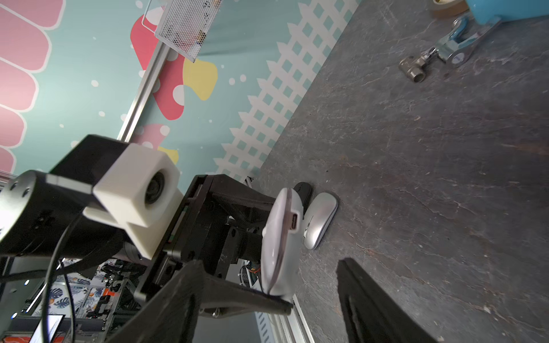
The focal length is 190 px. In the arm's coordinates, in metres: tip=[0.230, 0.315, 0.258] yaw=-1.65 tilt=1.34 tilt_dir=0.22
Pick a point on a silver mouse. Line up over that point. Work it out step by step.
Silver mouse: pixel (319, 219)
Going straight down, the gripper lands at: (446, 318)
Offset right in the image ≈ -0.125 m
Offset up in the image ≈ 0.152 m
Image right, in the arm's axes = (cos(yaw), sin(yaw)) = (cos(-1.65), sin(-1.65)) = (-0.079, -0.997)
Image up, in the arm's axes = (-sin(yaw), cos(yaw)) = (0.997, -0.079)
Move = offset right × image right + offset up × image up = -0.125 × (-0.079, -0.997) + 0.152 × (0.997, -0.079) = (0.161, 0.113) m
Goal = tip + move = (0.230, 0.315) + (0.161, 0.113) = (0.391, 0.428) m
Length of the move = √(0.161² + 0.113²) = 0.197 m
Lined up before moving (within 0.02 m)? 0.197 ≥ 0.02, so no
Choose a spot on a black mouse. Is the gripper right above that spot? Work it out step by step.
Black mouse: pixel (303, 190)
Going straight down, the gripper lands at: (446, 318)
Offset right in the image ≈ -0.155 m
Offset up in the image ≈ 0.229 m
Image right, in the arm's axes = (cos(yaw), sin(yaw)) = (cos(-1.65), sin(-1.65)) = (-0.079, -0.997)
Image up, in the arm's axes = (-sin(yaw), cos(yaw)) = (0.997, -0.079)
Move = offset right × image right + offset up × image up = -0.155 × (-0.079, -0.997) + 0.229 × (0.997, -0.079) = (0.241, 0.136) m
Goal = tip + move = (0.230, 0.315) + (0.241, 0.136) = (0.471, 0.451) m
Length of the move = √(0.241² + 0.136²) = 0.277 m
Lined up (within 0.02 m)? 0.277 ≥ 0.02, so no
